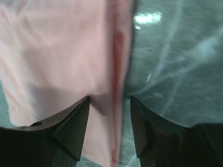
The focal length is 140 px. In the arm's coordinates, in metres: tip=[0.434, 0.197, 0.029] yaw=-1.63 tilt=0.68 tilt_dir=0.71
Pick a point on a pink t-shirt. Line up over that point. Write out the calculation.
Pink t-shirt: at (52, 52)
Spot straight below the gripper: (109, 99)
Offset right in the picture ≈ -0.062 m
Offset up in the picture ≈ 0.047 m
Picture right, in the arm's axes = (cos(yaw), sin(yaw)) = (cos(-1.63), sin(-1.63)) = (-0.059, -0.998)
Picture up, in the arm's axes = (-sin(yaw), cos(yaw)) = (0.998, -0.059)
Move = offset right * picture right + offset up * picture up = -0.062 * (-0.059, -0.998) + 0.047 * (0.998, -0.059) = (0.051, 0.059) m
Goal = tip + move = (0.434, 0.197) + (0.051, 0.059) = (0.485, 0.256) m
Distance to move = sqrt(0.051^2 + 0.059^2) = 0.078 m
Lined up before the move (within 0.02 m)? 0.078 >= 0.02, so no
